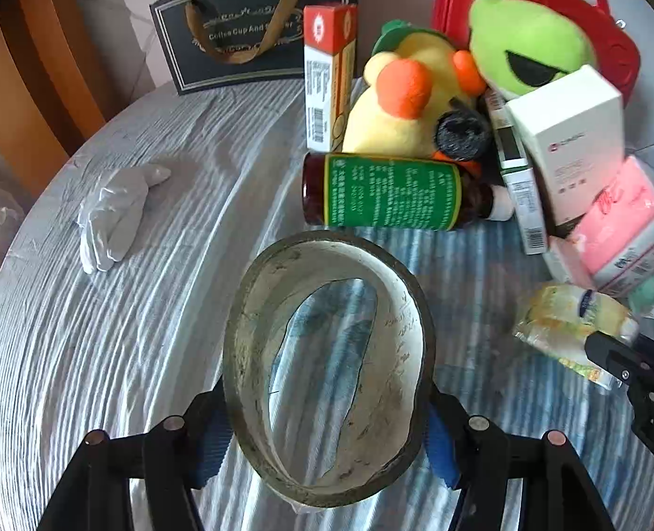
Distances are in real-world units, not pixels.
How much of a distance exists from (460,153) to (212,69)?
14.28 inches

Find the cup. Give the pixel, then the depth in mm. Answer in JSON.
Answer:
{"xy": [324, 368], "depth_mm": 152}

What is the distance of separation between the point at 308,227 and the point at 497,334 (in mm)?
147

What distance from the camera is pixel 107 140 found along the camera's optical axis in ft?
1.043

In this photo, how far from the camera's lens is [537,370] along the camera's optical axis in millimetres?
143

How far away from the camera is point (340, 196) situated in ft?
0.548

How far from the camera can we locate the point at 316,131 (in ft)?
0.745

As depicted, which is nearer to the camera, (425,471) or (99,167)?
(425,471)

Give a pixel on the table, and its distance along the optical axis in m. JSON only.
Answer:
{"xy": [136, 303], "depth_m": 0.177}

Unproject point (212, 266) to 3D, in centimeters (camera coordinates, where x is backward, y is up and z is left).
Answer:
(-18.8, 0.0, 7.9)

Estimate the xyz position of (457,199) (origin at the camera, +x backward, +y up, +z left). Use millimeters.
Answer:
(-164, 42, -81)

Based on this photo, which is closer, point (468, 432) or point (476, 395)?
point (468, 432)

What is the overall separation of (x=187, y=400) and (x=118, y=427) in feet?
0.205

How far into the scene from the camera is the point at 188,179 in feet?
0.784

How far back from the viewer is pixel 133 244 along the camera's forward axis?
0.205 m

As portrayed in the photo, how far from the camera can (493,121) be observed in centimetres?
17.2

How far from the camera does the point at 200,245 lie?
0.199m

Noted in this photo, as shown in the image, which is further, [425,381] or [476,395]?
[476,395]

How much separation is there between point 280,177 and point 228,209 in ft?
0.166
